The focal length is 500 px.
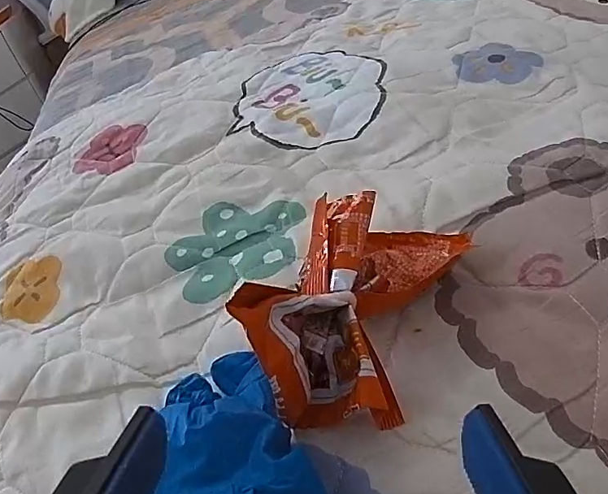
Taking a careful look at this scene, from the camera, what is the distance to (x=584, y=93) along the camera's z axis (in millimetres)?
335

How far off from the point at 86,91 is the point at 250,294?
72.7cm

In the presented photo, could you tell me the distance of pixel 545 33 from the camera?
0.43 metres

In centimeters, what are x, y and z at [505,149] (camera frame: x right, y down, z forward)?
(13.2, -6.6, 30.7)

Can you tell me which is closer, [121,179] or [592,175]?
[592,175]

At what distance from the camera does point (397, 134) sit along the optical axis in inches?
13.92

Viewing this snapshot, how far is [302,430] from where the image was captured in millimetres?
207

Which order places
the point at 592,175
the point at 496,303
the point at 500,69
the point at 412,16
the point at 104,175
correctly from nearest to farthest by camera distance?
the point at 496,303 → the point at 592,175 → the point at 500,69 → the point at 104,175 → the point at 412,16

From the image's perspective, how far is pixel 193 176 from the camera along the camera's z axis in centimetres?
39.3

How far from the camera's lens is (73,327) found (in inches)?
11.71

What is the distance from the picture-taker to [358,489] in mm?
179

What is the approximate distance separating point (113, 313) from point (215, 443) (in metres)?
0.15

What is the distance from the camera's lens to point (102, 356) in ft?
0.89

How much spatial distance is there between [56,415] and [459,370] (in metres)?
0.21

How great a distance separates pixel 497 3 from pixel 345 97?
0.27m

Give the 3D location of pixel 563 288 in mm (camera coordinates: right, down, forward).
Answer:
(126, 19, 220)

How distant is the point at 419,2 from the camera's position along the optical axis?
573 millimetres

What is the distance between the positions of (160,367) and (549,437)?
0.20 metres

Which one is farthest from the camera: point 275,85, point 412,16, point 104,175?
point 412,16

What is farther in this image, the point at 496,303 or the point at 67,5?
the point at 67,5

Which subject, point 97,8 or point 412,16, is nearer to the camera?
point 412,16

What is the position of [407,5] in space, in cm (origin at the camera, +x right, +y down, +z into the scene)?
(12.8, -30.8, 57.2)

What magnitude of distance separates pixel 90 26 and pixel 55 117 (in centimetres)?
77.4
